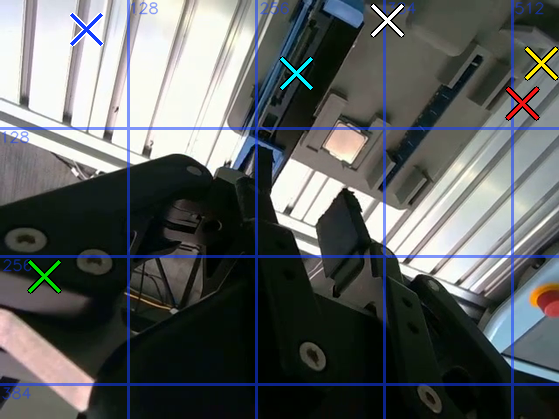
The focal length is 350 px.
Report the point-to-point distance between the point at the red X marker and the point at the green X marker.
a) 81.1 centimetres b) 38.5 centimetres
b
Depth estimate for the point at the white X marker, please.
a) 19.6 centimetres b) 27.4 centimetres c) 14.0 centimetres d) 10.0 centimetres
b
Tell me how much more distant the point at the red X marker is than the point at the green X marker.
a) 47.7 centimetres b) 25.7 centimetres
b
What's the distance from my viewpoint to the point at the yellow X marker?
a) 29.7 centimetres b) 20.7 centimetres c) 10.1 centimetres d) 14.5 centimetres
a
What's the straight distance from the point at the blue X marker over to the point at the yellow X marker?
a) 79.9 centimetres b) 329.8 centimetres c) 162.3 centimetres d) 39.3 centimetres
d
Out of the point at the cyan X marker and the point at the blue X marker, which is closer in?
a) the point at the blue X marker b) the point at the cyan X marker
b
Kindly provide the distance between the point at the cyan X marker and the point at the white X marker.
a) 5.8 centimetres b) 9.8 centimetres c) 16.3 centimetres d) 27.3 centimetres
c
